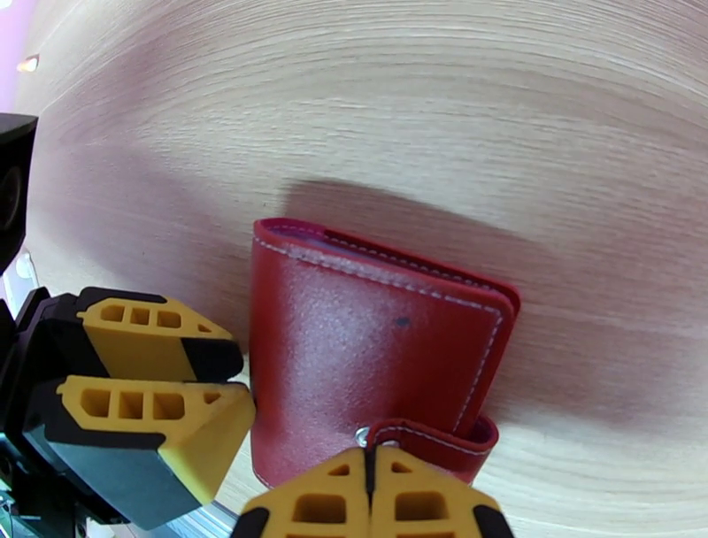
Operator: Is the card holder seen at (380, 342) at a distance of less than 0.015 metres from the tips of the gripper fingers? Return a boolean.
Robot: false
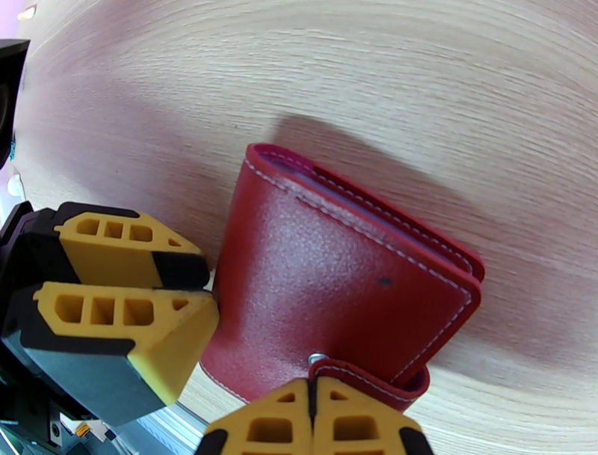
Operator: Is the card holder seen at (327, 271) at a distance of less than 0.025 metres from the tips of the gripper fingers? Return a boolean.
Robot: false
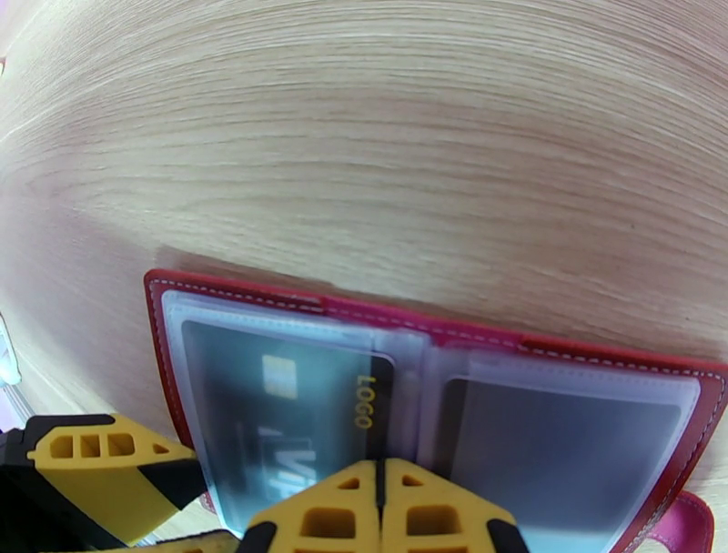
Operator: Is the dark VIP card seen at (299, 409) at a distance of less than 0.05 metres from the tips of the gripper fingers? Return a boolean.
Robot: true
